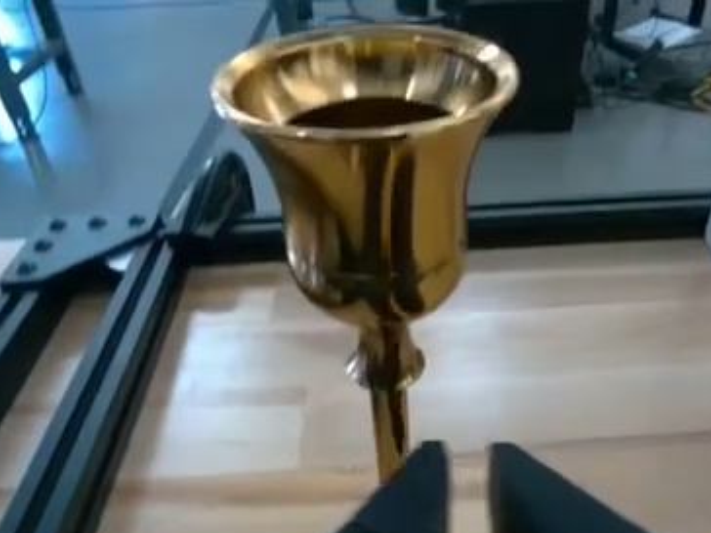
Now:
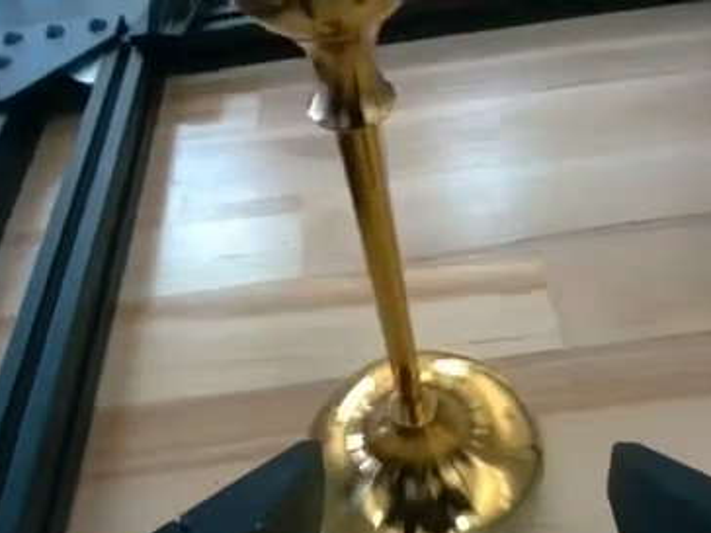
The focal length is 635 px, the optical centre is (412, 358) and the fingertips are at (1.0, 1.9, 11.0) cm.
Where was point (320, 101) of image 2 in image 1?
[359, 365]
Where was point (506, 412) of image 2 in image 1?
out of view
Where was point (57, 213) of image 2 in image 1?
[72, 391]
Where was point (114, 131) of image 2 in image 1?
[137, 317]
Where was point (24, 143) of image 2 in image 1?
[49, 316]
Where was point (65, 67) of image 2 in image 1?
[101, 254]
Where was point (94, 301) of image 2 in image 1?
[93, 481]
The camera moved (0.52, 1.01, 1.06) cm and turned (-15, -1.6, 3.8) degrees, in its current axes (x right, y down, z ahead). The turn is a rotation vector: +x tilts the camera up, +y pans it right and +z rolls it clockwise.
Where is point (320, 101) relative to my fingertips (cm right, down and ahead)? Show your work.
In image 1: (359, 365)
Lens distortion: small
With the camera's turn undone = (359, 365) rotated by (15, 1.6, -3.8) degrees = (370, 199)
Shift in y = 199 − 101 = 98 px
Pixels from centre = 199 − 358 = -159 px
Depth = (focal length × move down − pixels from centre × move ahead) ÷ shift = (635 × 1.01 − (-159) × 1.06) ÷ 98 = (641.35 − (-168.54)) ÷ 98 = 809.89 ÷ 98 = 8.3 cm
Right of the camera = (x − centre x) × depth ÷ focal length = (320 − 412) × 8.3 ÷ 635 = -1.2 cm
Down from the camera = (y − centre y) × depth ÷ focal length = (101 − 358) × 8.3 ÷ 635 = -3.4 cm
Offset = (right, down, depth) − fingertips = (-1.2, -3.4, 8.3) − (1.0, 1.9, 11.0) = (-2.2, -5.3, -2.7) cm
Would closing now pinch that exact spot? no
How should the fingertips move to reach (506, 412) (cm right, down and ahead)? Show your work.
In image 1: out of view, so can't triangulate
Estimated depth ≈ 17.6 cm
Right of the camera = (x − centre x) × depth ÷ focal length = (506 − 412) × 17.6 ÷ 635 = 2.6 cm
Down from the camera = (y − centre y) × depth ÷ focal length = (412 − 358) × 17.6 ÷ 635 = 1.5 cm
Offset = (right, down, depth) − fingertips = (2.6, 1.5, 17.6) − (1.0, 1.9, 11.0) = (1.6, -0.4, 6.6) cm
Would closing now pinch that exact spot? no
